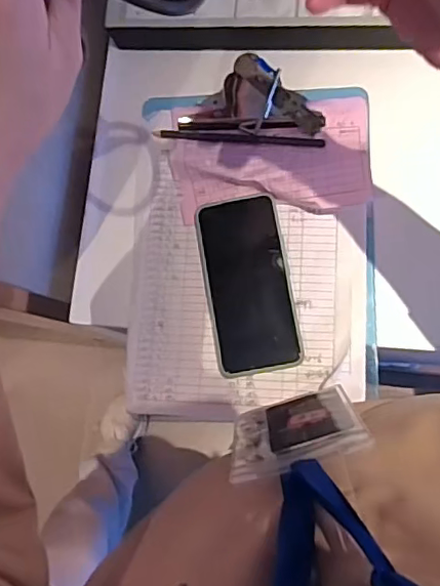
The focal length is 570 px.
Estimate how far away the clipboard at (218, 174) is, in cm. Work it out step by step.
Opposite edges: (247, 53), (247, 411)
Actual size ~ 33.0 cm
Apparent size = 411 - 53 = 358 px
Distance from the camera = focal length * actual size / apparent size = 570 * 33.0 / 358 = 52.5 cm
